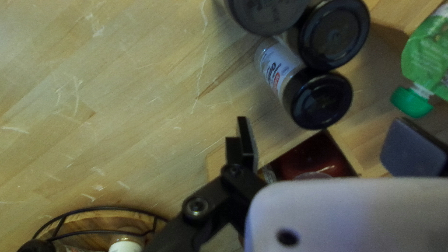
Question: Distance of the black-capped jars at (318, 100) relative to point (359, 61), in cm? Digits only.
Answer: 14.9

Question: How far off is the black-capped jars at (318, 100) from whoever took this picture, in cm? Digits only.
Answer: 16.8

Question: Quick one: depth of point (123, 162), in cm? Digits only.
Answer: 30.9

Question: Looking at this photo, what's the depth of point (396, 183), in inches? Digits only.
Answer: 3.1

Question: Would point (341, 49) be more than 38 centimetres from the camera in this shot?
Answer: No.

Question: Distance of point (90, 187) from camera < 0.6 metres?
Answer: Yes.

